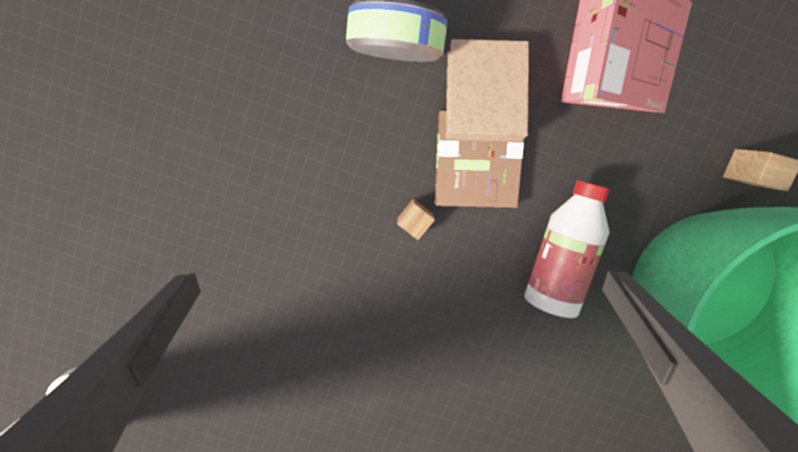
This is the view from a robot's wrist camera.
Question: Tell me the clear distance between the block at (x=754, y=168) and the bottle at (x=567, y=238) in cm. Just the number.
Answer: 13.1

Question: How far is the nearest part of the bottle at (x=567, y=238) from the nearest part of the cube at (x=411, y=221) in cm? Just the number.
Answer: 11.4

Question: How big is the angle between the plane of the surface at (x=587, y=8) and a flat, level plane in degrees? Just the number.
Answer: 90

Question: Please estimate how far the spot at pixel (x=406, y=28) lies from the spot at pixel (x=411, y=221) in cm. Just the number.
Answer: 17.9

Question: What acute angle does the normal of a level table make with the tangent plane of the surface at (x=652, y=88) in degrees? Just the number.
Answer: 53

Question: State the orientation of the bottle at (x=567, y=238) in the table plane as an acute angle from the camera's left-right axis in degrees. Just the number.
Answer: 76

